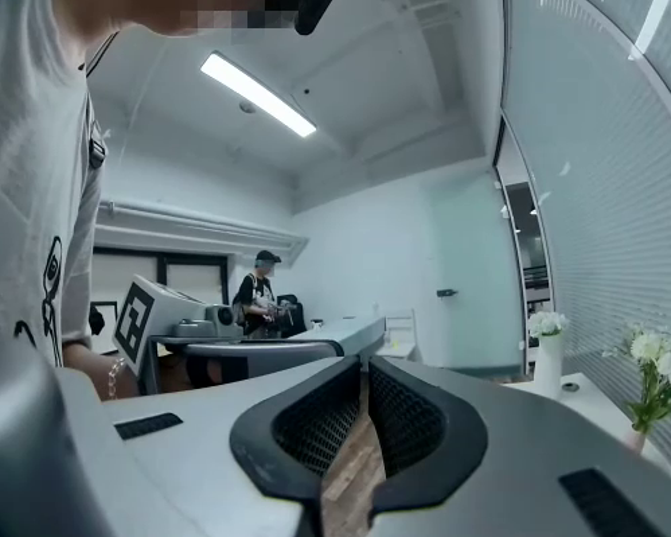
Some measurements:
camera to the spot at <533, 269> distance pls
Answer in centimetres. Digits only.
162.1
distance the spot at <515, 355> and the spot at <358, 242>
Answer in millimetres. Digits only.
2390
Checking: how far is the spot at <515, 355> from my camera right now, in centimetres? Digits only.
161.3
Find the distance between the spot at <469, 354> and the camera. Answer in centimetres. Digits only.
191.7
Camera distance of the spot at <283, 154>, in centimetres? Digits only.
298.0
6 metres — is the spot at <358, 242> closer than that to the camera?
Yes
